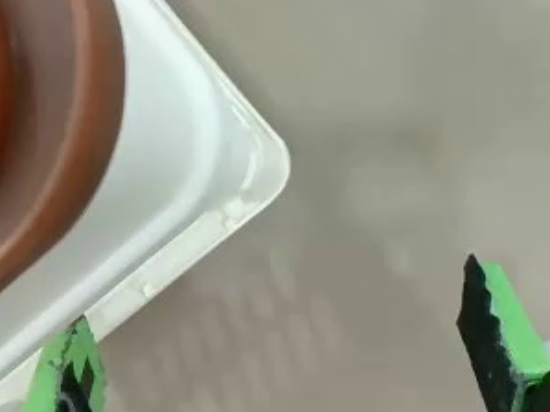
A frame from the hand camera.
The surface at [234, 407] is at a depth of 9.7 in.
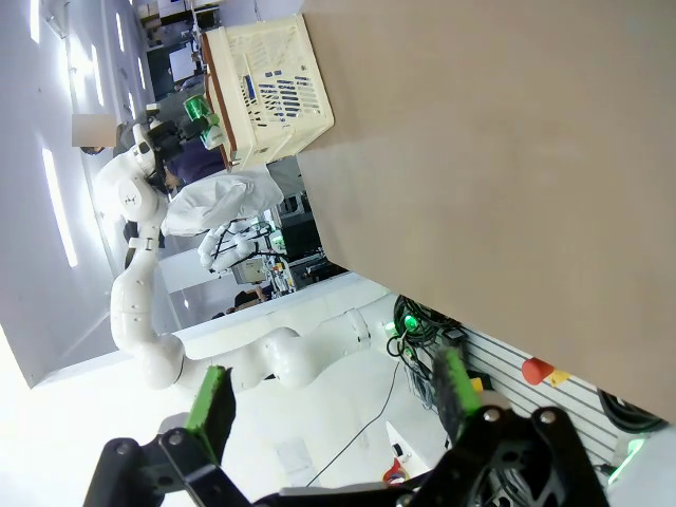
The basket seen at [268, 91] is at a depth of 24.9 in.
